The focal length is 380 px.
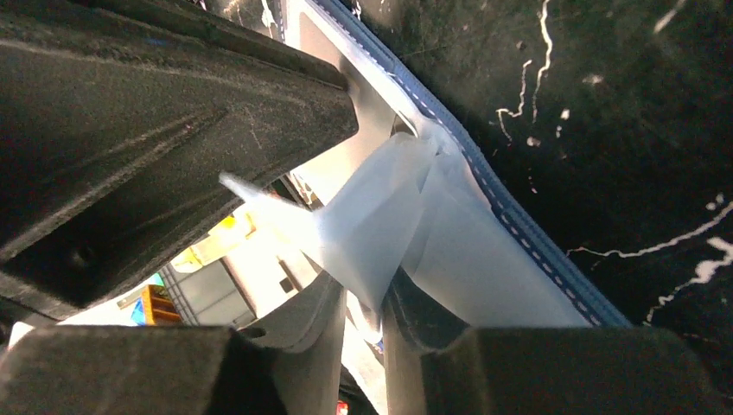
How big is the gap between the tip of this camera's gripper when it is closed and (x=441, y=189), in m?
0.07

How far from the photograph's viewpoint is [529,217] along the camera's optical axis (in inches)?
3.19

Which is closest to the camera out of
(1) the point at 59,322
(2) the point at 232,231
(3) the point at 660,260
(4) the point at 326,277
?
(3) the point at 660,260

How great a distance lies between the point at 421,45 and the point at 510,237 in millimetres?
47

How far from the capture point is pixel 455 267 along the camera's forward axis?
9.6 centimetres

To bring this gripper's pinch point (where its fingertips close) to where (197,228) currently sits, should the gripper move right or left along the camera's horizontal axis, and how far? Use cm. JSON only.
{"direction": "left", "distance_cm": 4.0}

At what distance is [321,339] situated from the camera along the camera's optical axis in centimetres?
7.4

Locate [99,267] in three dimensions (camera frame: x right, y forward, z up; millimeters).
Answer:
(-63, 87, -13)

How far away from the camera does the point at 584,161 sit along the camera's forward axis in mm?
63

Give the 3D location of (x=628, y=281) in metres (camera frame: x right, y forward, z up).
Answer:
(0.049, 0.069, -0.013)

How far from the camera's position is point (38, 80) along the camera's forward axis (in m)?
0.06

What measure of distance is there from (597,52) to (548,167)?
23 mm

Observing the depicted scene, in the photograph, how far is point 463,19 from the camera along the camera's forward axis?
69 millimetres

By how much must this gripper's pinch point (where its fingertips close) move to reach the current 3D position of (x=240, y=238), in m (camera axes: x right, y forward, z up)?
(-0.278, 0.681, -0.040)

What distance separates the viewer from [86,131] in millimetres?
68

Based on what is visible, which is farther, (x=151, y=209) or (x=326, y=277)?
(x=326, y=277)

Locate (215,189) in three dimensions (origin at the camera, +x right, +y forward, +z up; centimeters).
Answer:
(-3.8, 9.4, 0.5)

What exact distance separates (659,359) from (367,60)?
0.09 m

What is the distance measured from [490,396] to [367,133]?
99mm

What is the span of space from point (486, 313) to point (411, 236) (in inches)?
1.06

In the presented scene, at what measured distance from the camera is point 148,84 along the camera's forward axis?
0.07 m

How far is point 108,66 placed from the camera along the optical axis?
0.06 meters

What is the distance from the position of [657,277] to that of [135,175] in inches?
4.05

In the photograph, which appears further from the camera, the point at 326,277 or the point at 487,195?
the point at 326,277

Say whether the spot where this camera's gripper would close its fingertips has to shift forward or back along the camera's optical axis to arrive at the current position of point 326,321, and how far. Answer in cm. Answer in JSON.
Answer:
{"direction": "back", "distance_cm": 6.6}

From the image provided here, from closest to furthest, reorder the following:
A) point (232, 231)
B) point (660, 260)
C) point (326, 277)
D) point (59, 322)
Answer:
point (660, 260), point (59, 322), point (326, 277), point (232, 231)

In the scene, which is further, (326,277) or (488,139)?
(326,277)
